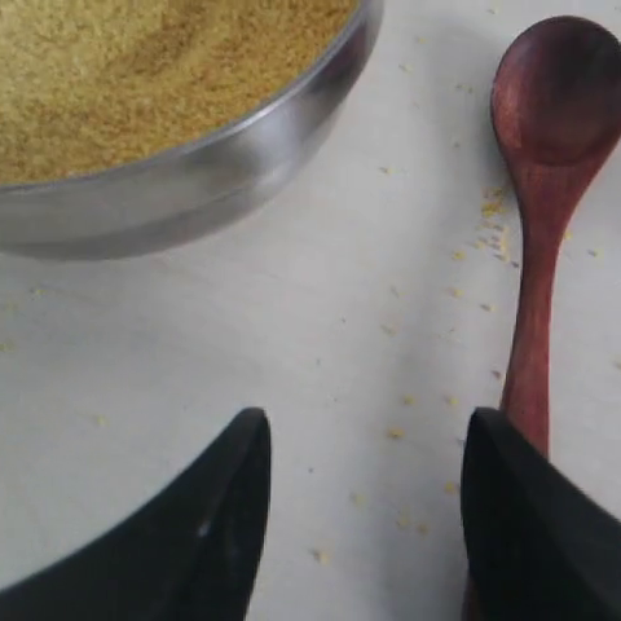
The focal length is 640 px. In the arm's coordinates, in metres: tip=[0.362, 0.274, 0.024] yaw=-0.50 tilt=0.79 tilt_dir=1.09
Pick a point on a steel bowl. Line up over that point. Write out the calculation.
Steel bowl: pixel (159, 201)
Spot straight below the gripper: (371, 479)
Gap right in the image ≈ -0.040 m
Gap up in the image ≈ 0.043 m
Image right, in the arm's axes = (cos(yaw), sin(yaw)) = (cos(-0.50), sin(-0.50)) = (0.878, -0.479)
Image up, in the arm's axes = (-sin(yaw), cos(yaw)) = (0.479, 0.878)
Move = gap right × image right + gap up × image up = -0.040 × (0.878, -0.479) + 0.043 × (0.479, 0.878) = (-0.015, 0.057) m
New position = tip + move = (0.362, 0.274) + (-0.015, 0.057) = (0.347, 0.331) m
Distance to move = √((-0.015)² + 0.057²) = 0.059 m
Already lined up (within 0.02 m)? 0.059 ≥ 0.02, so no
